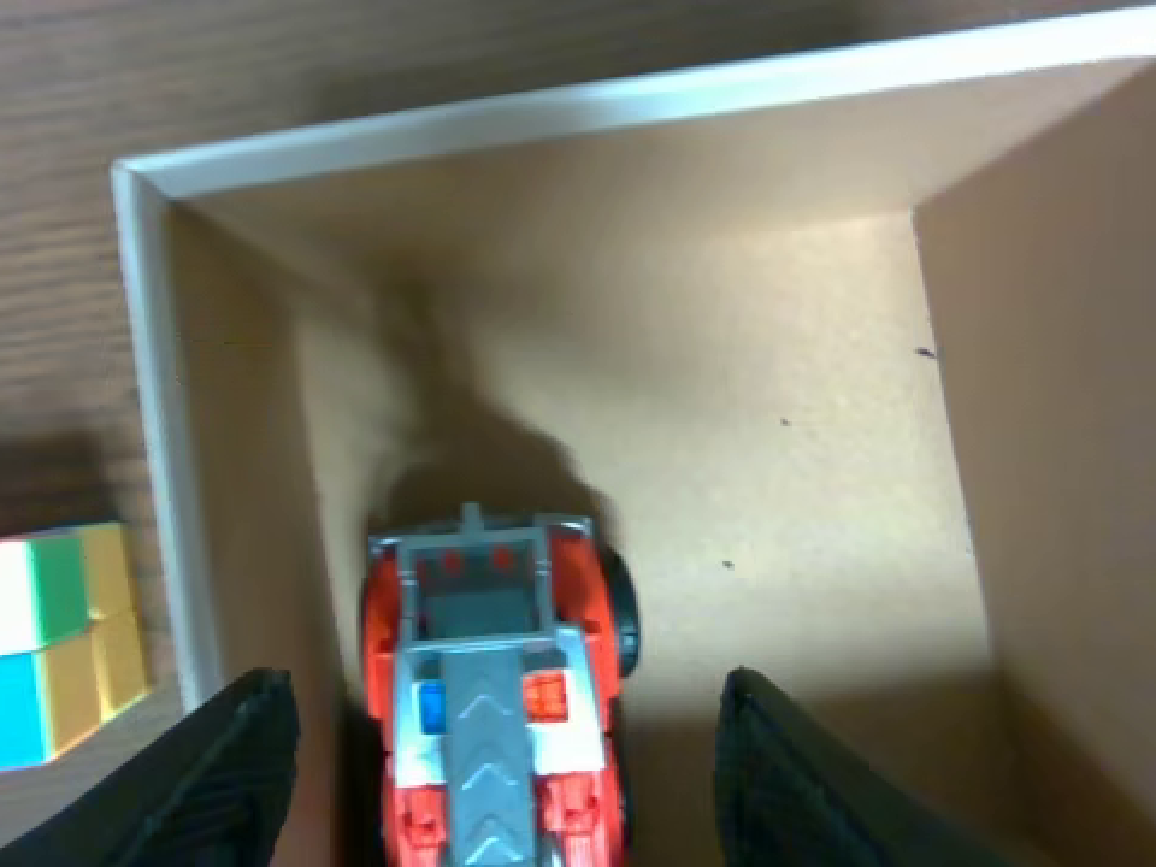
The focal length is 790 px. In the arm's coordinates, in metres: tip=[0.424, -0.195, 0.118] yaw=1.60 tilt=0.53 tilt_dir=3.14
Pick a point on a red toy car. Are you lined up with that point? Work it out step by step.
Red toy car: at (502, 615)
Going straight down, the gripper lands at: (478, 626)
Error right in the image ≈ 0.005 m
Error up in the image ≈ 0.002 m
Image right, in the arm's axes = (cos(yaw), sin(yaw)) = (cos(1.60), sin(1.60)) = (-0.029, 1.000)
Image up, in the arm's axes = (-sin(yaw), cos(yaw)) = (-1.000, -0.029)
Move = error right · image right + error up · image up = 0.005 · (-0.029, 1.000) + 0.002 · (-1.000, -0.029) = (-0.002, 0.005) m
Target = tip + move = (0.424, -0.195) + (-0.002, 0.005) = (0.422, -0.190) m
Length of the move = √((-0.002)² + 0.005²) = 0.005 m
Lined up (within 0.02 m)? 0.005 < 0.02, so yes
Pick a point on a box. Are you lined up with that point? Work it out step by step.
Box: at (798, 311)
Going straight down, the gripper lands at: (478, 626)
Error right in the image ≈ 0.091 m
Error up in the image ≈ 0.078 m
Image right, in the arm's axes = (cos(yaw), sin(yaw)) = (cos(1.60), sin(1.60)) = (-0.029, 1.000)
Image up, in the arm's axes = (-sin(yaw), cos(yaw)) = (-1.000, -0.029)
Move = error right · image right + error up · image up = 0.091 · (-0.029, 1.000) + 0.078 · (-1.000, -0.029) = (-0.081, 0.089) m
Target = tip + move = (0.424, -0.195) + (-0.081, 0.089) = (0.343, -0.106) m
Length of the move = √((-0.081)² + 0.089²) = 0.120 m
Lined up (within 0.02 m)? 0.120 ≥ 0.02, so no
